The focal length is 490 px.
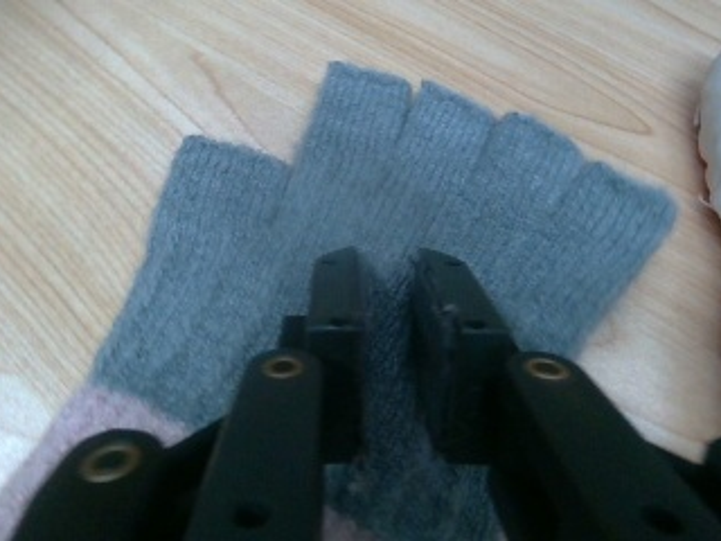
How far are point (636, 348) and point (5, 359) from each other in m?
0.148

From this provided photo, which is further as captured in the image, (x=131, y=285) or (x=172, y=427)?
(x=131, y=285)

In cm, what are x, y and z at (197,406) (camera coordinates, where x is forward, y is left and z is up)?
(8.9, 3.0, -2.5)

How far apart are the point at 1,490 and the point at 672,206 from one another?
0.174 meters

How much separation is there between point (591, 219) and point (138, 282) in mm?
96

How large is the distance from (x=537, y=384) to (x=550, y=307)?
3.5 cm

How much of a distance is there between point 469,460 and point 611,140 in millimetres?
110

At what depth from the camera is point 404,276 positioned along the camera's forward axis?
98 millimetres

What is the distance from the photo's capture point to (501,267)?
9.9 cm

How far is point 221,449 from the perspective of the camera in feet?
0.175

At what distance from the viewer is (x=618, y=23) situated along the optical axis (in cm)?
16.3

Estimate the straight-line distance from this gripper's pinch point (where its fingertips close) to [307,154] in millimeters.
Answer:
37

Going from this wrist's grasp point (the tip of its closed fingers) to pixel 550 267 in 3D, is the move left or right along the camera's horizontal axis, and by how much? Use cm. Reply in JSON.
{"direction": "right", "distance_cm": 3.4}

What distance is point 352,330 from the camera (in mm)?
72

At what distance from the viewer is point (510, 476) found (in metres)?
0.068

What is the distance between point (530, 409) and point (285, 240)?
5.7 cm

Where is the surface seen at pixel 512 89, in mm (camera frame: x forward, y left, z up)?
(149, -45, 54)

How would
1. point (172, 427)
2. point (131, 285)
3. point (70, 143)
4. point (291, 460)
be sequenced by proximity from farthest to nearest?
1. point (70, 143)
2. point (131, 285)
3. point (172, 427)
4. point (291, 460)

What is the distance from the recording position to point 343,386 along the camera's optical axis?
73 mm

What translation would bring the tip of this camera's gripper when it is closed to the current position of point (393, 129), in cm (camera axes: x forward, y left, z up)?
(0.1, -0.4, 3.9)

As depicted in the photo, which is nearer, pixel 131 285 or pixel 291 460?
pixel 291 460

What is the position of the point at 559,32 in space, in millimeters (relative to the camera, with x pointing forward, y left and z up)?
(160, -64, 76)

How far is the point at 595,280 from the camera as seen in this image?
9.9 centimetres

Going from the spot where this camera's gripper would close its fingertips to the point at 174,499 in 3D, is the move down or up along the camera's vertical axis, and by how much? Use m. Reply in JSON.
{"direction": "down", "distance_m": 0.019}

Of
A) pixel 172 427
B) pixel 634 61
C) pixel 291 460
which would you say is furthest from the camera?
pixel 634 61

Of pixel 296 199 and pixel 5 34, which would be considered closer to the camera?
pixel 296 199

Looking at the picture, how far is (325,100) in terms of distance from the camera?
127 mm
